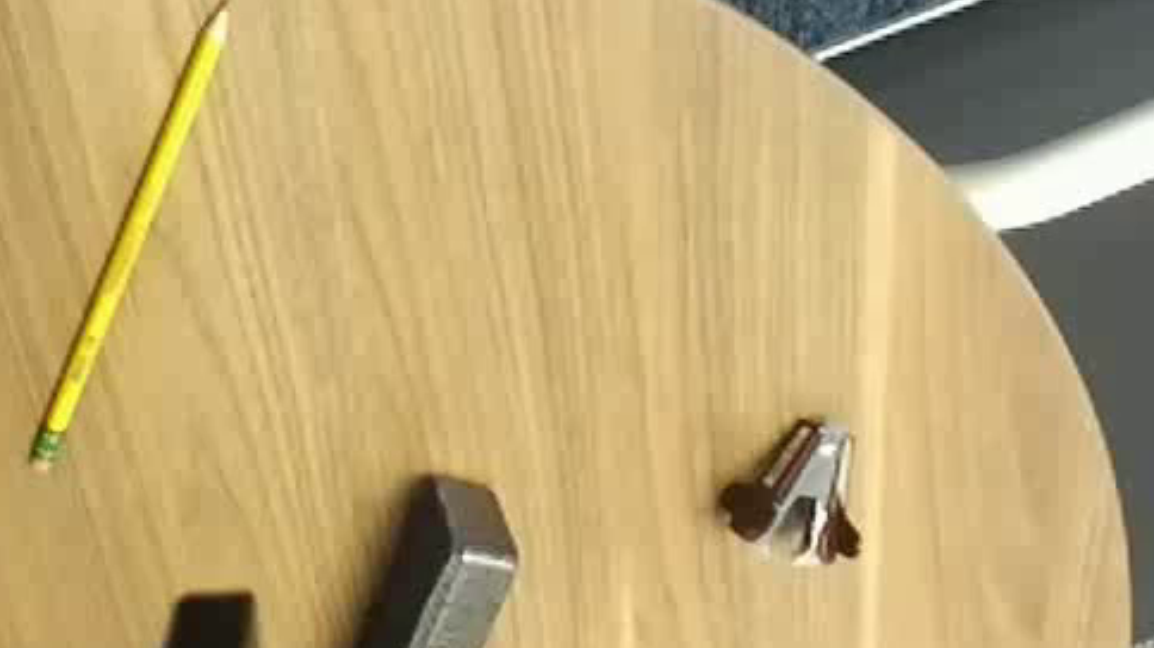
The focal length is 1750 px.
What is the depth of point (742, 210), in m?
0.644
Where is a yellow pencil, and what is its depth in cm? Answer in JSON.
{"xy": [211, 36], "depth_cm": 57.5}
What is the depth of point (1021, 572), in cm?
76.4
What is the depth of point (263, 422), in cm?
65.7
